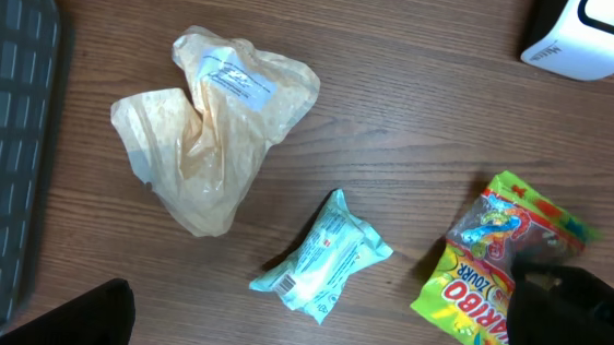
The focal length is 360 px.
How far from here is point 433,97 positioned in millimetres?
373

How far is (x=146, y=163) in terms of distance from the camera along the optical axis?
0.309 m

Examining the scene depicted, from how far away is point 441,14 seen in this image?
36.8 cm

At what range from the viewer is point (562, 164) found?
0.382m

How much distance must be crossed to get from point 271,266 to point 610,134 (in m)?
0.402

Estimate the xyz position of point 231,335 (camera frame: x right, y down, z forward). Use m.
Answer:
(-0.082, 0.176, 0.381)

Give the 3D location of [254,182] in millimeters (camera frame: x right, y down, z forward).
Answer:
(-55, 11, 372)

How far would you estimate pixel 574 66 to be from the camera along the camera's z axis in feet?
1.136

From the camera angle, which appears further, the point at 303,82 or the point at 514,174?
the point at 514,174

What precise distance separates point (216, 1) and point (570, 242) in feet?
1.459

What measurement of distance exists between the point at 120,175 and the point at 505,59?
0.422 m

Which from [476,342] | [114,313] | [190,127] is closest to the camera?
[114,313]

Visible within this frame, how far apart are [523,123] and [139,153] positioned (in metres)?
0.388

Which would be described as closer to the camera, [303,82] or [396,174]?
[303,82]

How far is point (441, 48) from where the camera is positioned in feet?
1.214

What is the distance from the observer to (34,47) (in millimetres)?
306

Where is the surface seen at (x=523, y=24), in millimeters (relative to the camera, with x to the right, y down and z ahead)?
(232, -159, 371)

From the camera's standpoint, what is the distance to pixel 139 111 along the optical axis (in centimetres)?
29.4

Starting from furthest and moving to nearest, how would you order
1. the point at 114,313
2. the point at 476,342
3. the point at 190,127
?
the point at 476,342, the point at 190,127, the point at 114,313

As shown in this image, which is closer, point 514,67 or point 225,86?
point 225,86

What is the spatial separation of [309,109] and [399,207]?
0.141m

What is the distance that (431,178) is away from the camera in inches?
14.87

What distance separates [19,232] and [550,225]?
52.1 cm
